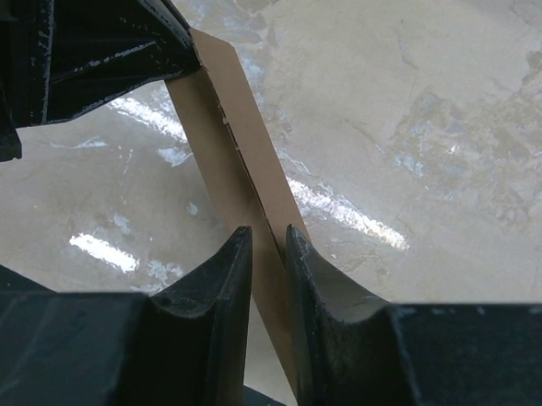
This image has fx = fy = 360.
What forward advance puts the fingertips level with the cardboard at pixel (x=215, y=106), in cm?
about 5.4 centimetres
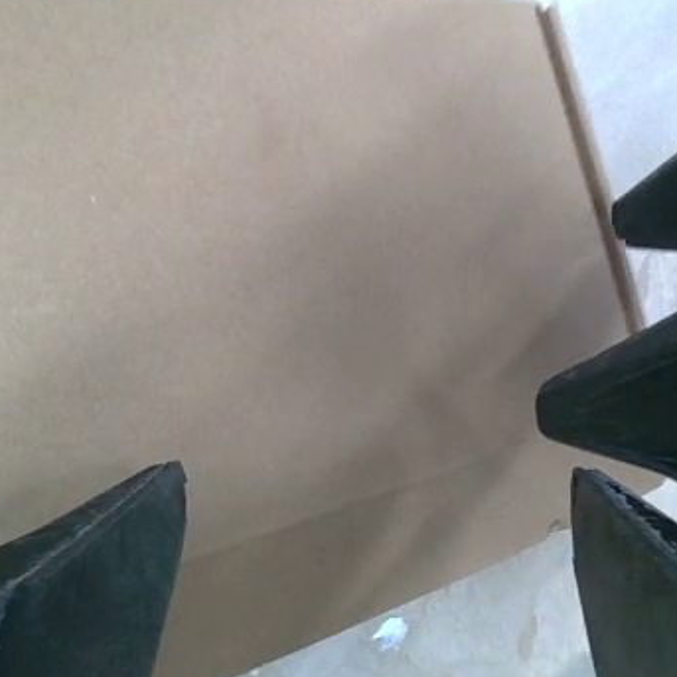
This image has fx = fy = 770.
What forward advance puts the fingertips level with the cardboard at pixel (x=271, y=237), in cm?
about 6.3 centimetres
